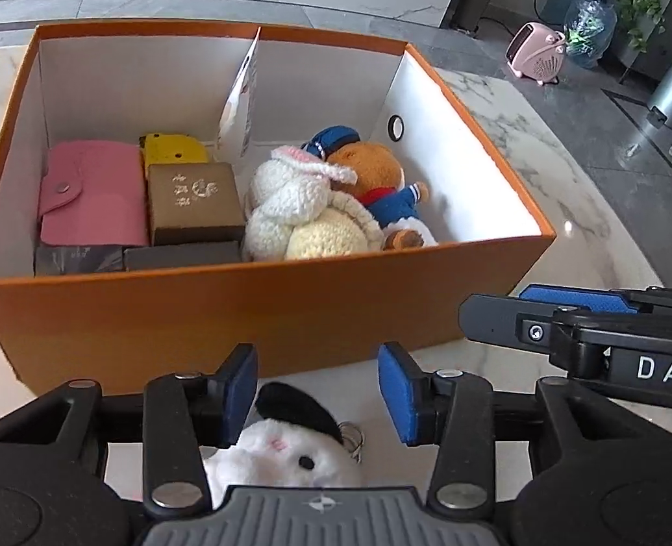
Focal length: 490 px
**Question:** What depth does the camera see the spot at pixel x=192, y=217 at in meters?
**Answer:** 0.29

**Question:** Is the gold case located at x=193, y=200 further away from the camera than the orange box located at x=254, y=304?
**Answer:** yep

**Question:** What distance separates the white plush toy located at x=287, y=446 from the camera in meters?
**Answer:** 0.20

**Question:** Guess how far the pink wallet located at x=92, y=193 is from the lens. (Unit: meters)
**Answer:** 0.30

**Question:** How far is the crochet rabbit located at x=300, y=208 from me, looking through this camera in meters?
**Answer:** 0.26

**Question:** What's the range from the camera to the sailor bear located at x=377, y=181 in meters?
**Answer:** 0.33

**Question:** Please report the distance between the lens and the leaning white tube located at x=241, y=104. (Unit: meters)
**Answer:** 0.31

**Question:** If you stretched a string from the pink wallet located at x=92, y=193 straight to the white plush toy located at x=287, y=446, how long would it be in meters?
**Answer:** 0.22

